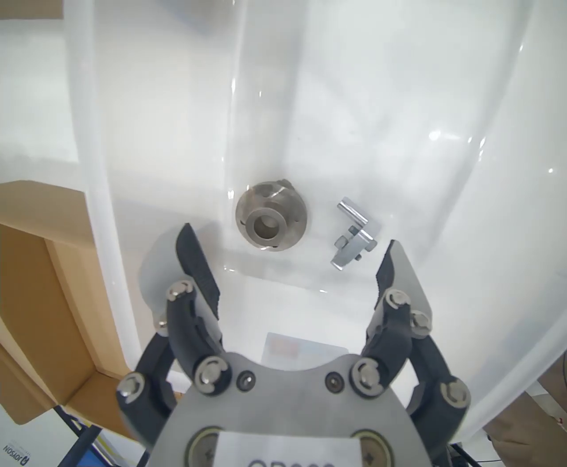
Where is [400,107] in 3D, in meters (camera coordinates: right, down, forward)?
(0.073, -0.078, 0.124)

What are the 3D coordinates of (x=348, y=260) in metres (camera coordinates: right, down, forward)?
(0.050, 0.019, 0.155)

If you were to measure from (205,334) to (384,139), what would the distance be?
147mm

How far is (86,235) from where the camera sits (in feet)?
0.437

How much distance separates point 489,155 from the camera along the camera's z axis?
0.127 metres

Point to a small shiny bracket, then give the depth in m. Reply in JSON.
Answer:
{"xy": [354, 239], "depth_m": 0.146}

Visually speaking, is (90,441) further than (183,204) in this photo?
Yes

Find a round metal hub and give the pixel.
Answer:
(271, 215)

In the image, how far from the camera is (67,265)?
0.222 m

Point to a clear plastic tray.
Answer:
(102, 186)

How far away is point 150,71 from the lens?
5.25 inches

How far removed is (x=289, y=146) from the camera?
0.469ft

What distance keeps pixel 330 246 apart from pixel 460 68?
0.136m

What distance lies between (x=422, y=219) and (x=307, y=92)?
0.388 feet

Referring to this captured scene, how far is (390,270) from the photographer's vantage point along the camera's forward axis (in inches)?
4.12

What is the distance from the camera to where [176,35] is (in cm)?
12.2

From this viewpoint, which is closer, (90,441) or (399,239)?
(399,239)

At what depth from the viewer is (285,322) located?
0.210 m

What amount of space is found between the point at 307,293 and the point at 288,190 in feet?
0.329

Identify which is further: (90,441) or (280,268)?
(90,441)
